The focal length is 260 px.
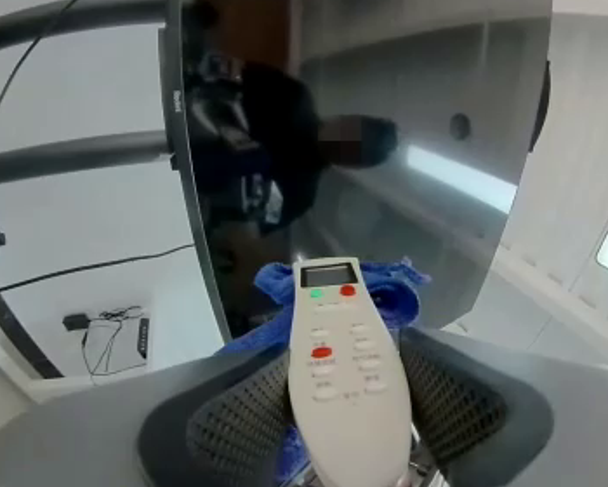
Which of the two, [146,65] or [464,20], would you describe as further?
[146,65]

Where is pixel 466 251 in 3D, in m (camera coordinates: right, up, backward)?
(0.385, -0.028, -0.556)

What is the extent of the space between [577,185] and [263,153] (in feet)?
6.249

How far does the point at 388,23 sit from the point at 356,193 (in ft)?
0.745

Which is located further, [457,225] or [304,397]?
[457,225]

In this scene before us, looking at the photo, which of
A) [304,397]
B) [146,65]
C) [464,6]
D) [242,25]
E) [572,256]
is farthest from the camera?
[572,256]

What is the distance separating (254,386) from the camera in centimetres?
8.4

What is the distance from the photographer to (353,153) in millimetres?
318

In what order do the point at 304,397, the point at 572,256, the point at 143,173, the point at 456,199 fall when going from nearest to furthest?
the point at 304,397 < the point at 456,199 < the point at 143,173 < the point at 572,256

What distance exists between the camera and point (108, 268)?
797 millimetres

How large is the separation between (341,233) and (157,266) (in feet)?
2.414

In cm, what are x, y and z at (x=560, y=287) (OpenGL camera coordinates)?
(176.4, -38.1, -133.9)

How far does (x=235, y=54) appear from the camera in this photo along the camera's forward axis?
0.214 meters

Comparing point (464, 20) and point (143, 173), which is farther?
point (143, 173)

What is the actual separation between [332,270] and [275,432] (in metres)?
0.082

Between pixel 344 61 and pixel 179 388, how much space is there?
0.315 metres

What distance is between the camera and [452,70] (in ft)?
0.980

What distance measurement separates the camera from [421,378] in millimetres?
91

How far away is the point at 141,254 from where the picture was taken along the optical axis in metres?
0.806

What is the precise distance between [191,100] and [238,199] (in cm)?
11.8

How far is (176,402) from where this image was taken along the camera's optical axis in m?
0.063

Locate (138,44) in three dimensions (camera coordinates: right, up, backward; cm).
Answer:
(-43.8, 47.8, -50.1)

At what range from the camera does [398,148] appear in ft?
1.111
